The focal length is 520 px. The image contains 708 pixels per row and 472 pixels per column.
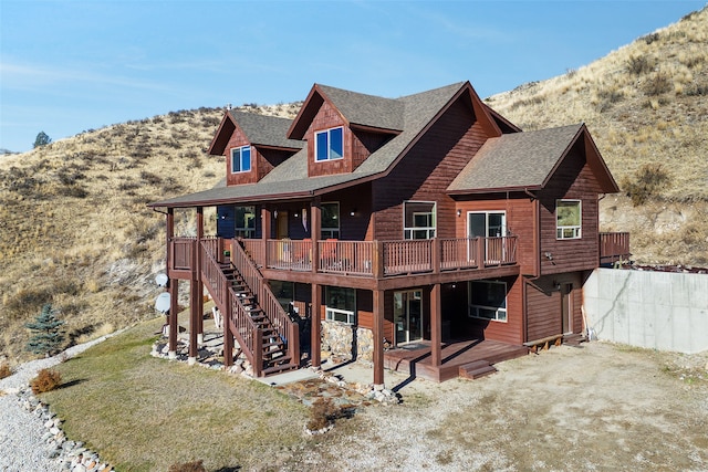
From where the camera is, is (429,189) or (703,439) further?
(429,189)

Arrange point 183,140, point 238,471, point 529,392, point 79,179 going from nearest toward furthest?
point 238,471, point 529,392, point 79,179, point 183,140

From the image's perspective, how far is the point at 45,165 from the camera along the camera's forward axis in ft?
177

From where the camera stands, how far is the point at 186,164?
185ft

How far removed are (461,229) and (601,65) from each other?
1592 inches

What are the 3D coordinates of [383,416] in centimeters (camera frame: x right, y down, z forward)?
(69, 424, 1216)

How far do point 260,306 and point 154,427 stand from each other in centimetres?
569

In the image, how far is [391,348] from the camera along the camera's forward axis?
1738cm

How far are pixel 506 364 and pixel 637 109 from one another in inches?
1213

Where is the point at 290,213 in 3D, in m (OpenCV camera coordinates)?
(-2.54, -0.88, 20.64)

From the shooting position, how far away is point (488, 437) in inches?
430

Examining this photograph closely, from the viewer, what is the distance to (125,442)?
11430mm

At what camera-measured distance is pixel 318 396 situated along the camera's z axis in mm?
13523

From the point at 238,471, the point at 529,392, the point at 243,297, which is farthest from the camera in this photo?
the point at 243,297

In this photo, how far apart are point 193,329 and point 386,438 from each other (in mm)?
9514

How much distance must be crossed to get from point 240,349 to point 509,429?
10296mm

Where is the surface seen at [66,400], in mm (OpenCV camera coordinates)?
(-8261, 4743, 14891)

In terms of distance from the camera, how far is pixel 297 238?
798 inches

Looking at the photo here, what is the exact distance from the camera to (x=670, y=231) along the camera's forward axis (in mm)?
28234

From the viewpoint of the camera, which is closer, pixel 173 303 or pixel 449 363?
pixel 449 363

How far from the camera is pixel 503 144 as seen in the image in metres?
20.3

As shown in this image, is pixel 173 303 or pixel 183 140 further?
pixel 183 140

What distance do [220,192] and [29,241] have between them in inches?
1034
